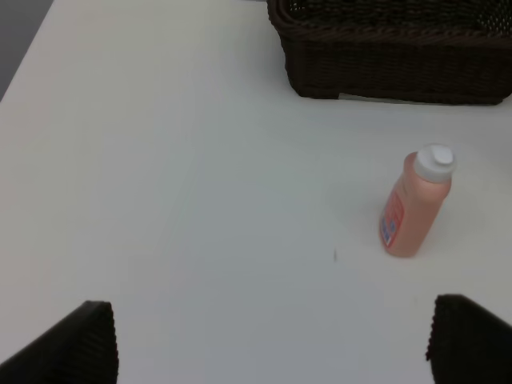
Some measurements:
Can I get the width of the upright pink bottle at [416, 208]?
Something like 3.9 centimeters.
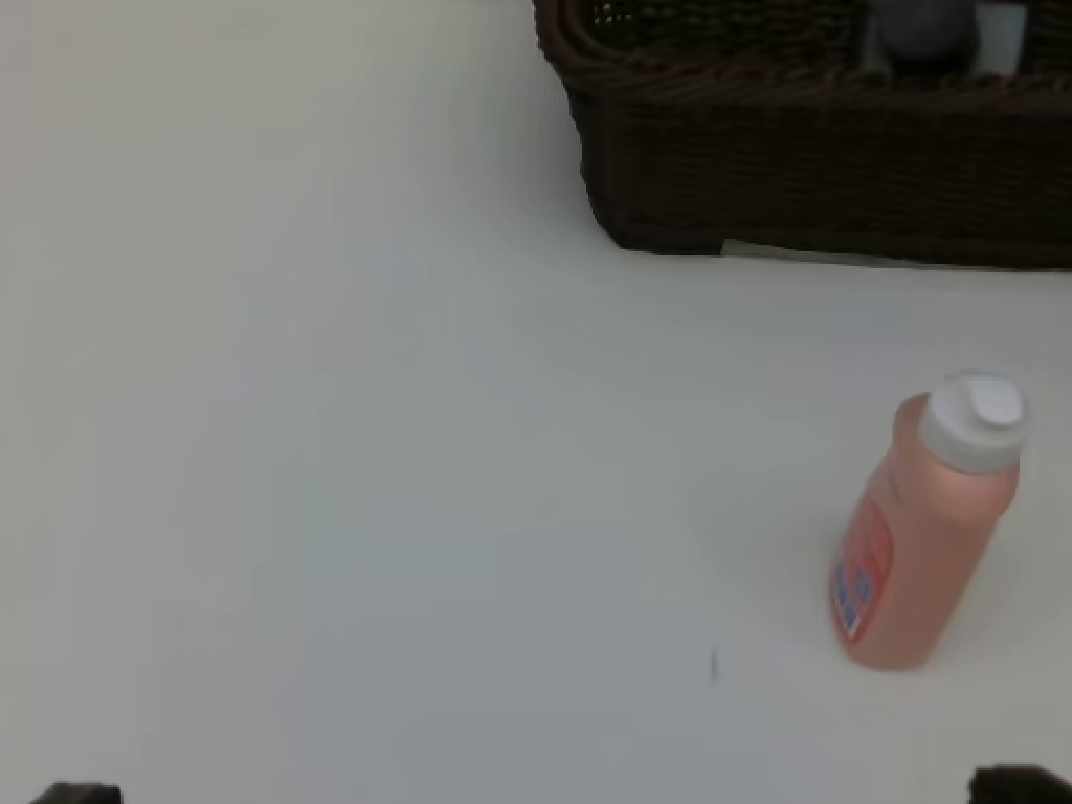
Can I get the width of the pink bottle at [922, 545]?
Something like 3.8 centimeters.
